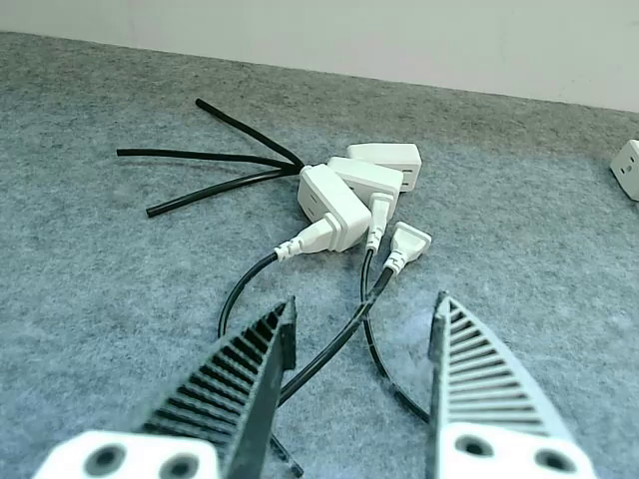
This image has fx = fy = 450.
depth at the spot at (165, 28): 38.8 centimetres
depth of the spot at (499, 173): 34.8 centimetres
camera depth of the loose two-prong plug near (407, 241): 26.1 centimetres
the spot at (96, 441) / the spot at (356, 233) distance: 19.0 centimetres
the spot at (316, 388) depth from viewpoint: 20.1 centimetres
depth order the spot at (397, 158) vs the spot at (356, 233) - farther: the spot at (397, 158)
straight-line distance the spot at (167, 430) to the loose two-prong plug near (407, 241): 19.7 centimetres
depth at the spot at (167, 430): 8.3 centimetres
